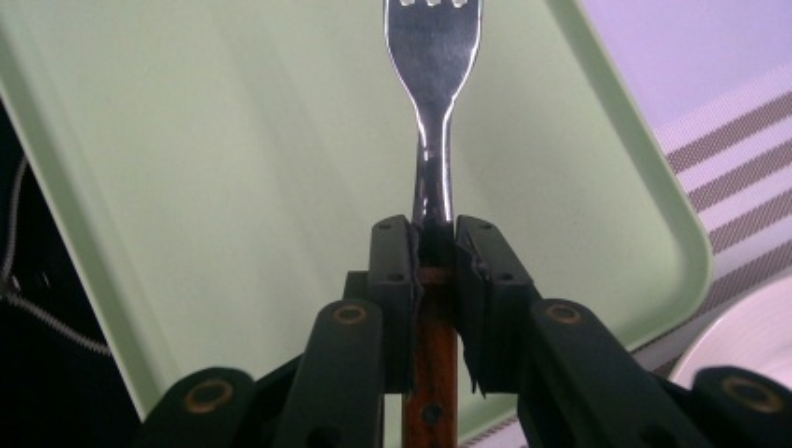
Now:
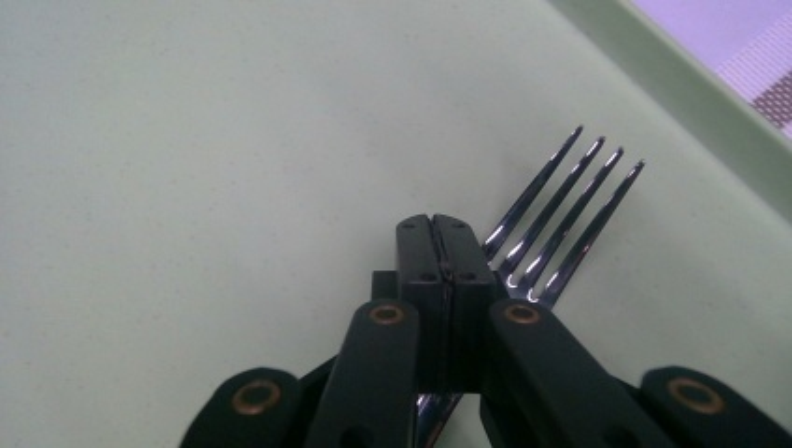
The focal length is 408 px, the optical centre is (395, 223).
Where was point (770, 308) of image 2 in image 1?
[640, 264]
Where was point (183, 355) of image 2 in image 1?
[325, 223]
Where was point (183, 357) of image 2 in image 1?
[325, 224]
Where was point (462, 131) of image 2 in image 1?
[506, 129]
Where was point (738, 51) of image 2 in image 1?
[676, 118]
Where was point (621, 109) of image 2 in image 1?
[600, 138]
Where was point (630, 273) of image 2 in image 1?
[577, 231]
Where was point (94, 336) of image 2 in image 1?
[273, 202]
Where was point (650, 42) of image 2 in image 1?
[627, 104]
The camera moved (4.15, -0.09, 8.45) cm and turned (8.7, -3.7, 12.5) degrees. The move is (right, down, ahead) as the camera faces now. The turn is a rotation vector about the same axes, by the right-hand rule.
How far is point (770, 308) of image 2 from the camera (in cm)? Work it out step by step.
In image 1: (640, 264)
Lens distortion: small
Corrected for the turn = (640, 264) rotated by (-8.7, 3.7, -12.5) degrees = (692, 270)
Shift in x = 692 - 770 = -78 px
Pixels from centre = 692 - 395 = 297 px
Depth = (focal length * move right - pixels from centre * move ahead) / shift = (408 * 4.15 - 297 * 8.45) / (-78) = (1693.2 - 2509.65) / (-78) = -816.45 / (-78) = 10.5 cm
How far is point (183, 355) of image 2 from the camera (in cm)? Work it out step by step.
In image 1: (325, 223)
Lens distortion: small
Corrected for the turn = (325, 223) rotated by (-8.7, 3.7, -12.5) degrees = (359, 297)
Shift in x = 359 - 183 = 176 px
Pixels from centre = 359 - 395 = -36 px
Depth = (focal length * move right - pixels from centre * move ahead) / shift = (408 * 4.15 - (-36) * 8.45) / 176 = (1693.2 - (-304.2)) / 176 = 1997.4 / 176 = 11.3 cm
